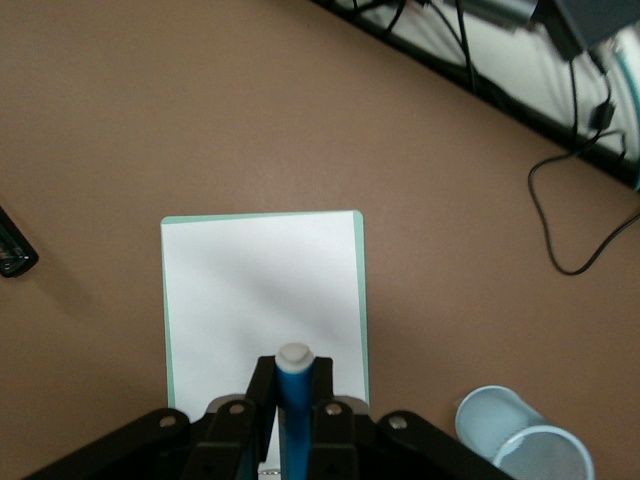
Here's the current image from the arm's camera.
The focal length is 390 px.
For this image, determine the depth of the blue marker at pixel (294, 401).
[a] 28 cm [b] 15 cm
Answer: b
From the camera's point of view, is the pale blue cup at pixel (525, 449) more than 20 cm away?
[a] Yes [b] No
Answer: a
Could you tell me how far apart the pale blue cup at pixel (525, 449) and the point at (495, 29) really are?
[a] 81 cm [b] 238 cm [c] 139 cm [d] 47 cm
Answer: d
